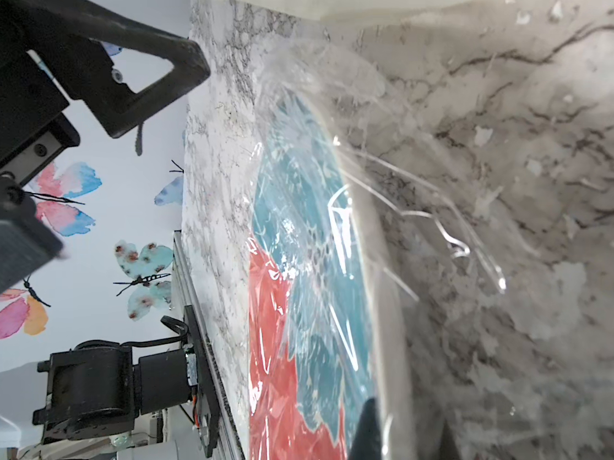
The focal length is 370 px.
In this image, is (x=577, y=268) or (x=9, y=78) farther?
(x=9, y=78)

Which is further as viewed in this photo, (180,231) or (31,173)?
(180,231)

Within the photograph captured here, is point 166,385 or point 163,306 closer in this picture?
point 166,385

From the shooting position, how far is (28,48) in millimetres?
183

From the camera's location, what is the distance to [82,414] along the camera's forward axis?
435 mm

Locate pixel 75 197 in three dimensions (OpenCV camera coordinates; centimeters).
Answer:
(-36.3, -5.3, 70.7)

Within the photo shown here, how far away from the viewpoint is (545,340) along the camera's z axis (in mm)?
88

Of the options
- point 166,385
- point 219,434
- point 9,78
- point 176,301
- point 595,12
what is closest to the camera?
point 595,12

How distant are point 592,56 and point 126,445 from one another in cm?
89.6

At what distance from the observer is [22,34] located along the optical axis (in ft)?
0.588

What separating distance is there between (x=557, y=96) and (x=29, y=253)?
130mm

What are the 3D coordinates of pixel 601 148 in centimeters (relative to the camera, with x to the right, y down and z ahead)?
(6.8, -1.8, 7.2)

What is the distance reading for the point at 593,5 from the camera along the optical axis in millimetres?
72

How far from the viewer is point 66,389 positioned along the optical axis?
0.445 metres

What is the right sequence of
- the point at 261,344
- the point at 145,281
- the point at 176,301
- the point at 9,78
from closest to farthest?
the point at 9,78
the point at 261,344
the point at 176,301
the point at 145,281

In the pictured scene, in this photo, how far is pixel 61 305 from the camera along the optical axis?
765 millimetres

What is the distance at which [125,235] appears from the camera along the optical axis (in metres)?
0.756

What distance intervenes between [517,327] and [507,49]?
0.075 m

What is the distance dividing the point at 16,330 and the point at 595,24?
2.911ft

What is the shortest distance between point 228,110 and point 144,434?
669 millimetres

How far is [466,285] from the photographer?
0.372 feet

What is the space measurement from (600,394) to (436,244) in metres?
0.063

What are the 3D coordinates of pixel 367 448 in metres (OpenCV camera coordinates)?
(0.013, 0.041, 0.076)
